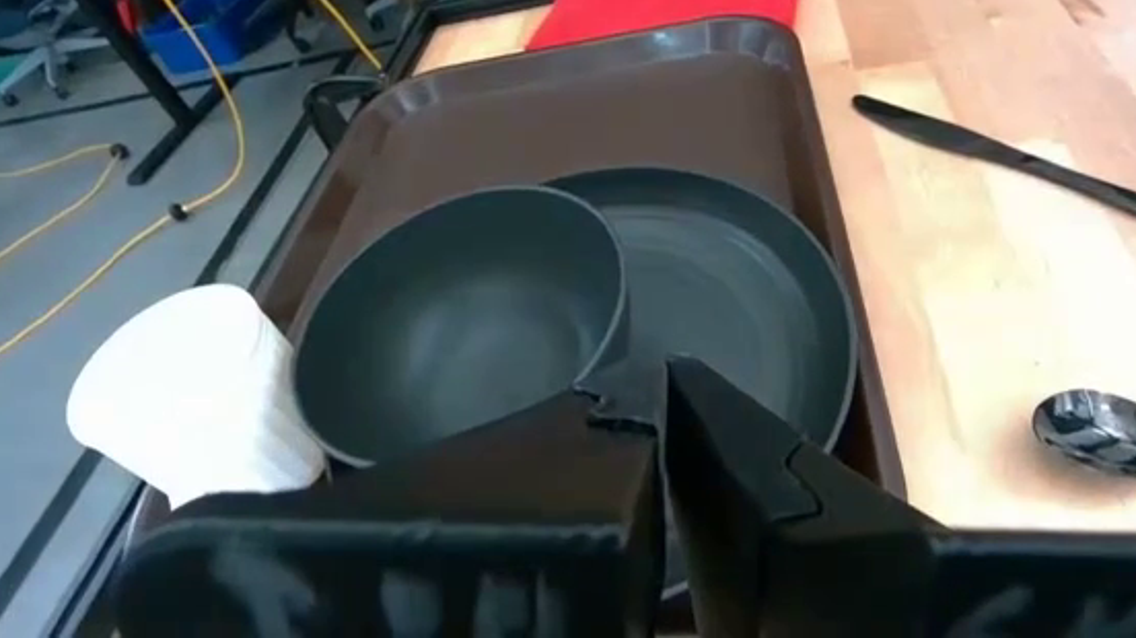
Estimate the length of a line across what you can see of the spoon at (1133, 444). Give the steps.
Actual size ≈ 2.8 cm
Endpoints: (1132, 402), (1134, 476)
Apparent size = √((1134 - 1132)² + (476 - 402)²) = 74 px
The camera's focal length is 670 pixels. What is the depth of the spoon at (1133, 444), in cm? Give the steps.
Distance from the camera = focal length · actual size / apparent size = 670 · 2.8 / 74 = 25.4 cm
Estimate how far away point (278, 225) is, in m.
1.919
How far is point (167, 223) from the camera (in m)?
2.080
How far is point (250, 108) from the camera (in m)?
2.500
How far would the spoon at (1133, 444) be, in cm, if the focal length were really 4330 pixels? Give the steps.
Distance from the camera = focal length · actual size / apparent size = 4330 · 2.8 / 74 = 163.8 cm
